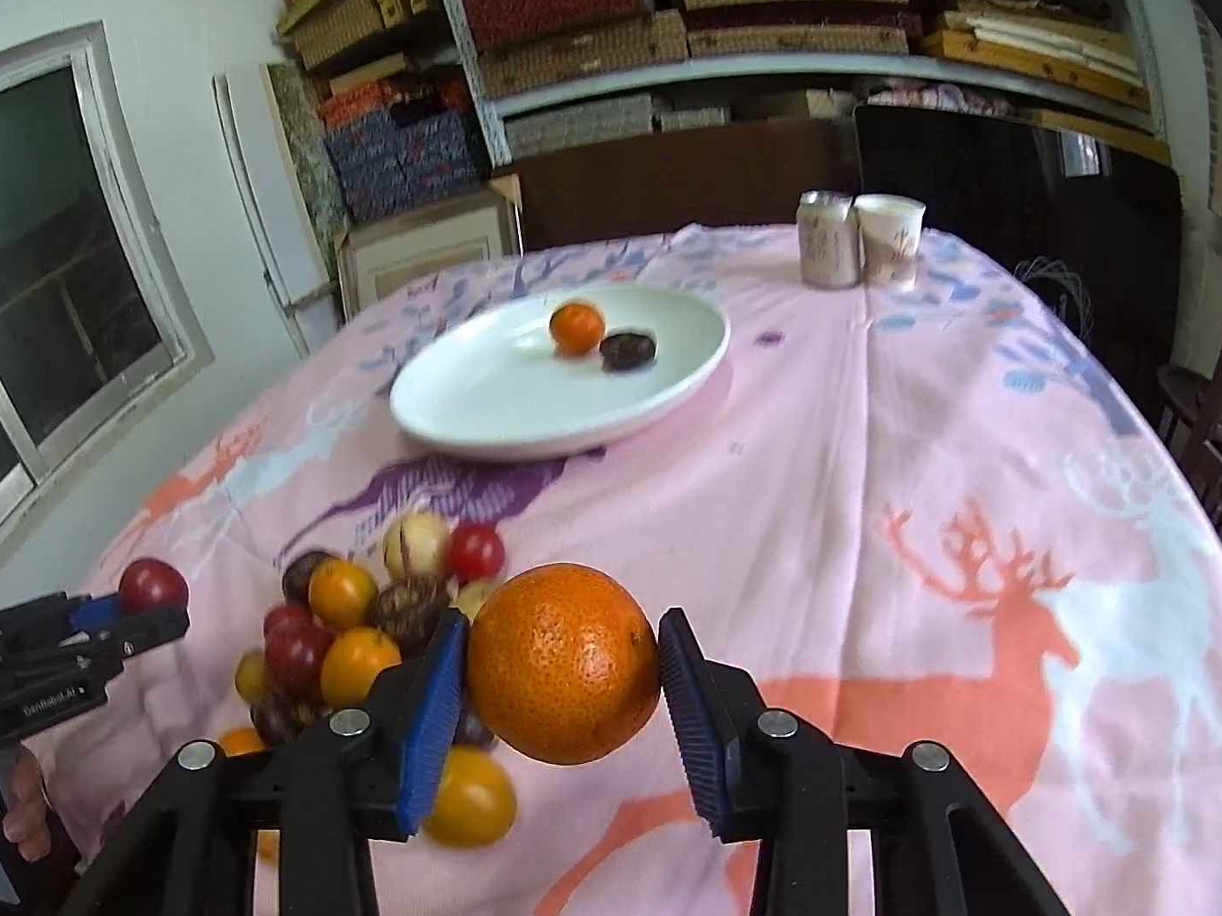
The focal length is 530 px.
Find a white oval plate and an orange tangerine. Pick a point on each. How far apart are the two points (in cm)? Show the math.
White oval plate: pixel (477, 400), depth ≈ 40.6 cm
Orange tangerine: pixel (564, 663), depth ≈ 10.4 cm
Difference in the image plane ≈ 12.4 cm
Depth difference = 40.6 − 10.4 = 30.2 cm
Total distance = √(difference in the image plane² + depth difference²) = √(12.4² + 30.2²) = 32.6 cm
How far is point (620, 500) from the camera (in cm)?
28.5
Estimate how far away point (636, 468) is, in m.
0.302
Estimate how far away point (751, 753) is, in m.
0.070
